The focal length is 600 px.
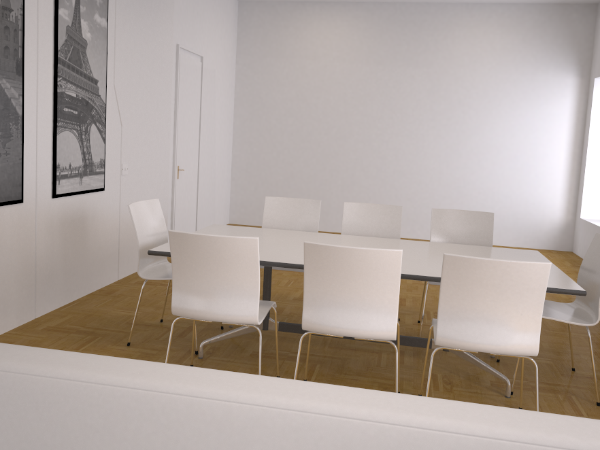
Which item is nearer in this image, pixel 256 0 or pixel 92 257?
pixel 92 257

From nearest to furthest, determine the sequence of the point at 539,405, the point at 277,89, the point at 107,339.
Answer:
the point at 539,405
the point at 107,339
the point at 277,89

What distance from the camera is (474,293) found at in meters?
2.85

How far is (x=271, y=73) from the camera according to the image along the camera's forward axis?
9287mm

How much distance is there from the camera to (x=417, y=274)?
330 centimetres

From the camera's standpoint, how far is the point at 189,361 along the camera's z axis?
12.4 feet

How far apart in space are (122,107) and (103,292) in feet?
5.53

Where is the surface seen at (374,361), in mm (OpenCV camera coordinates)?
(485, 891, 3978)

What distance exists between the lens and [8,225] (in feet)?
13.2

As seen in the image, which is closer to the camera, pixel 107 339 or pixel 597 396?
pixel 597 396

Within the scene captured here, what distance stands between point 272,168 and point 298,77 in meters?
1.47

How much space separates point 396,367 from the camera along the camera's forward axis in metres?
3.04

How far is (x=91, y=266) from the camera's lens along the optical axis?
519 centimetres

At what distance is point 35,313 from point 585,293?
12.0 ft

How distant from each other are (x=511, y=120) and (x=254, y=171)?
3938mm

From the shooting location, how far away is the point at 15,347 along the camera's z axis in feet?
5.04

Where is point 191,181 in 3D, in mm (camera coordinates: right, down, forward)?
(-1412, -572, 7806)

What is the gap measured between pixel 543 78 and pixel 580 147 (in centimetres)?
112

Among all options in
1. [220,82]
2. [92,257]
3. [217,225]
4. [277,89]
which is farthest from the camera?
[277,89]

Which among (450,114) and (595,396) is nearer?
(595,396)

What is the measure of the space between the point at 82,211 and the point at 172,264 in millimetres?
2167

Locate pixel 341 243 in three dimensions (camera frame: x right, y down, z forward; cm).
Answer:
(29, 12, 417)

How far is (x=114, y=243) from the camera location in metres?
5.56
